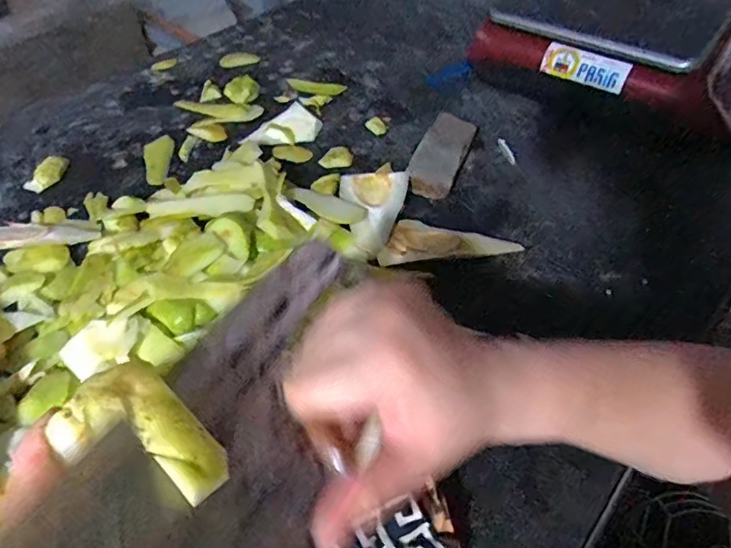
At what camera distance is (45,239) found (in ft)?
1.497

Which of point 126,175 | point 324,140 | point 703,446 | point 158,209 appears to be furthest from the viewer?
point 324,140

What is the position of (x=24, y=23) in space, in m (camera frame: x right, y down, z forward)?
(-1.048, -0.772, 1.583)

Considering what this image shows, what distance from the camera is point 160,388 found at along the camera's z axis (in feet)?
0.591

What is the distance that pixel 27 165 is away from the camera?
549 mm

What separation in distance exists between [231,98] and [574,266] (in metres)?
0.447

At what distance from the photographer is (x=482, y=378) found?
0.238m

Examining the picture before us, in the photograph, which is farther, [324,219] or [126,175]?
[126,175]

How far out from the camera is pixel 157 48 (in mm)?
1796

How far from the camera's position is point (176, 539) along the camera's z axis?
0.159 m

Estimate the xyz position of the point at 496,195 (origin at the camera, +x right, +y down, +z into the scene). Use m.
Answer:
(0.134, -0.080, 0.528)

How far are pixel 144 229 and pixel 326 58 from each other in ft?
1.241

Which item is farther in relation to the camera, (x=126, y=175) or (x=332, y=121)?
(x=332, y=121)

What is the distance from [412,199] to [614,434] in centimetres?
30.5

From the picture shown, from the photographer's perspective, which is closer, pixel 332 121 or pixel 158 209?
pixel 158 209

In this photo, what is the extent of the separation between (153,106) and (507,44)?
1.401 ft

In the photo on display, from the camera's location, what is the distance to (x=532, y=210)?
515 millimetres

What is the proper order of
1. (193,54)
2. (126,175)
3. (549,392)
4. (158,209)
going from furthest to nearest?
(193,54) → (126,175) → (158,209) → (549,392)

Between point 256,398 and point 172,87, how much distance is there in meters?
0.556

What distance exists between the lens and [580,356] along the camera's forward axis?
0.970ft

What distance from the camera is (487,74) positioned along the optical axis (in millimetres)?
635

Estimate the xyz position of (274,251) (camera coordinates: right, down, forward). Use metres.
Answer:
(-0.078, -0.019, 0.442)

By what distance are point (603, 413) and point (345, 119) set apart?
0.455 meters
